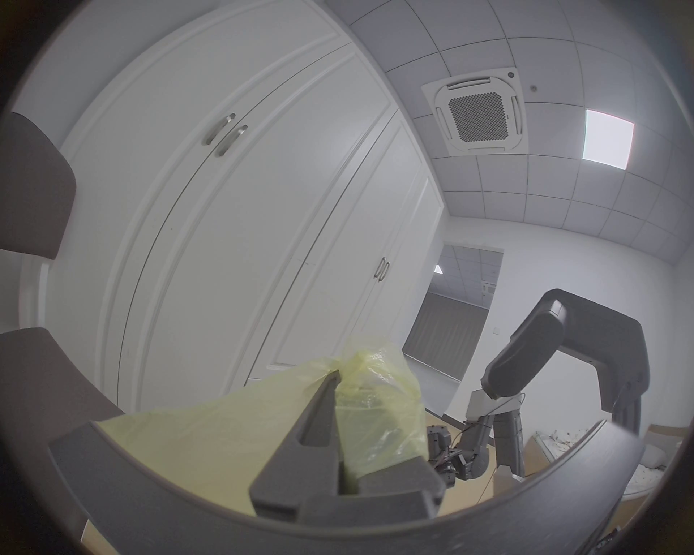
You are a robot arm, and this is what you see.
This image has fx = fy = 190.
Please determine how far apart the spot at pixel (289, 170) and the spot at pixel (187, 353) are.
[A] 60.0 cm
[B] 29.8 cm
[A]
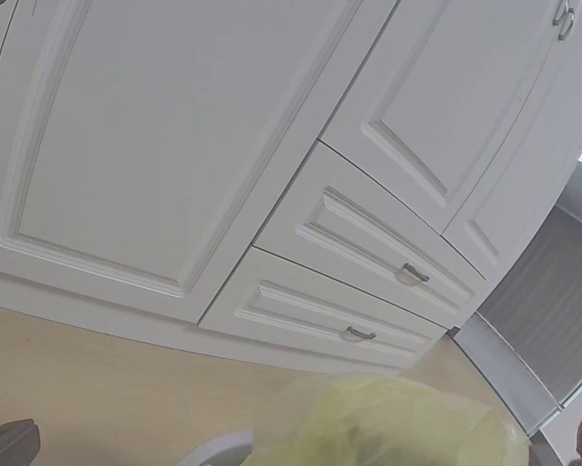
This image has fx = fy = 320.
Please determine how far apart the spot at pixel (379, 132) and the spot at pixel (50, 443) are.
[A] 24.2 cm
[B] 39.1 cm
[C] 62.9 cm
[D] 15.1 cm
[C]
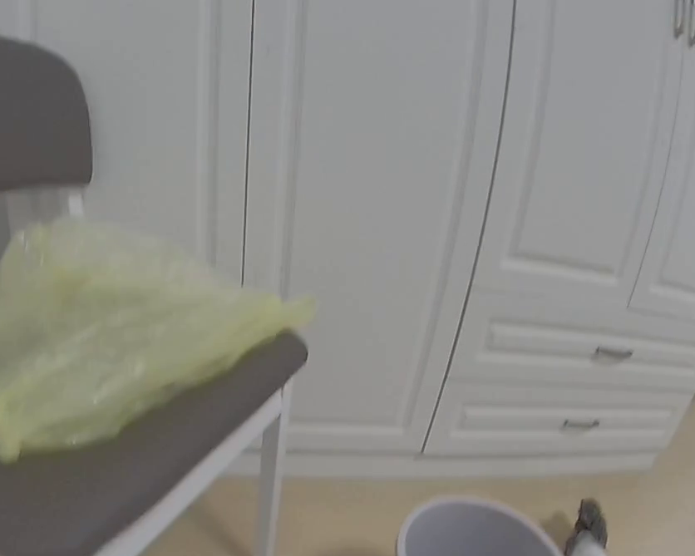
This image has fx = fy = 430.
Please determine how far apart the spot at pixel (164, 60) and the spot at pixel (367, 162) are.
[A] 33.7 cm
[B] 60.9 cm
[A]
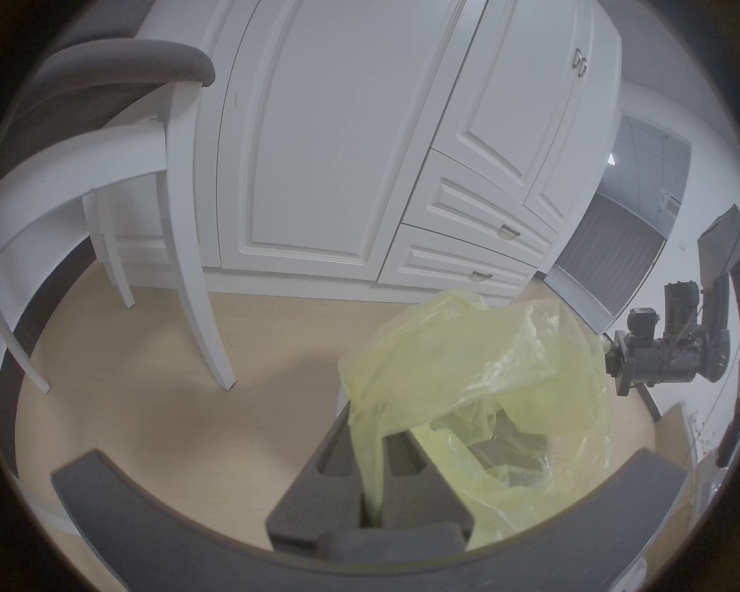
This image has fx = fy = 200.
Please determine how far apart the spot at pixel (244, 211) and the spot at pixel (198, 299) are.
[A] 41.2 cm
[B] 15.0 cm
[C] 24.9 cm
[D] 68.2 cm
[C]
